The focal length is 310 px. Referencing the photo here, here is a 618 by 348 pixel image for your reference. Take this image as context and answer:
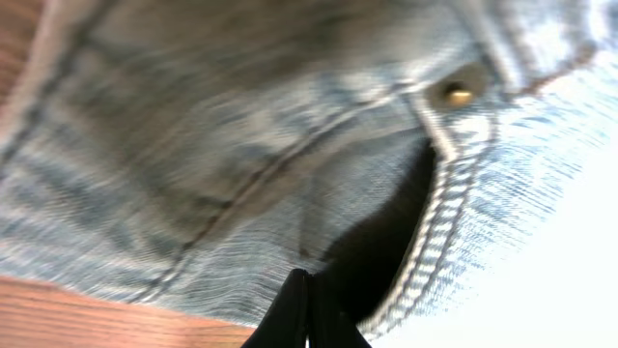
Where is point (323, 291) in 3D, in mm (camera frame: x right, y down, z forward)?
(3, 28, 77)

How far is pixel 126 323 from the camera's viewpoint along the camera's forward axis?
14.2 centimetres

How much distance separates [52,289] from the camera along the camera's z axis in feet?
0.397

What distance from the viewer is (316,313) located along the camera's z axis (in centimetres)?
6.7

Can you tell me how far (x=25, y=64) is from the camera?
2.68 inches

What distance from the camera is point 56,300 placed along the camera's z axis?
12.7 cm

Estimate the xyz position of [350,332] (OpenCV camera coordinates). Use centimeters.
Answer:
(0.8, 3.0, 5.9)

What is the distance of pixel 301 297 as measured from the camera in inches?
2.93

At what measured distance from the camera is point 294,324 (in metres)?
0.062

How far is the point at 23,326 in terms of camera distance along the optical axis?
0.451ft

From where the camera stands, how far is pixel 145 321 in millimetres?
141

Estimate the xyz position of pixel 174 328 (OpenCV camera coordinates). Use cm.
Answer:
(-6.4, 7.2, 14.6)
